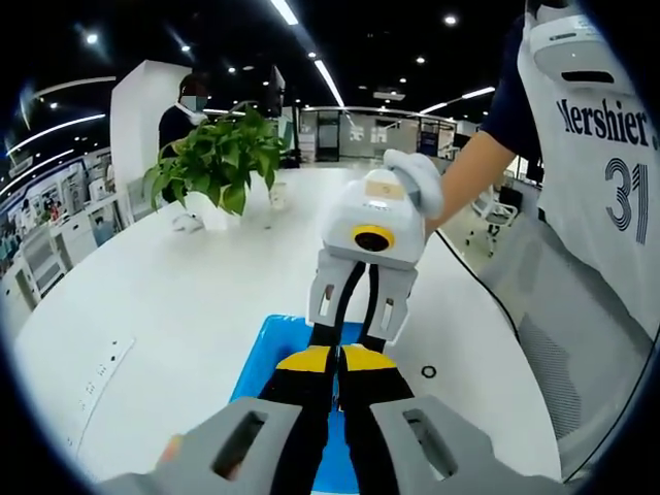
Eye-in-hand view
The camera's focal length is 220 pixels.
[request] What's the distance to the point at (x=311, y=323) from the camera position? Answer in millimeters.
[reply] 173mm
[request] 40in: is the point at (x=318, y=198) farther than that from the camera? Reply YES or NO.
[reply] NO
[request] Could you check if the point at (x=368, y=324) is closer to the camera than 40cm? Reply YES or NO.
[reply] YES
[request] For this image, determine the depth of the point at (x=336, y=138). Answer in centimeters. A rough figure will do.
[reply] 522cm
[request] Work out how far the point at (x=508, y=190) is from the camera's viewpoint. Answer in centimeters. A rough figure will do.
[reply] 292cm
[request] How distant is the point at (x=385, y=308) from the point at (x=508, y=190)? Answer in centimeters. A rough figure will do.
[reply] 438cm
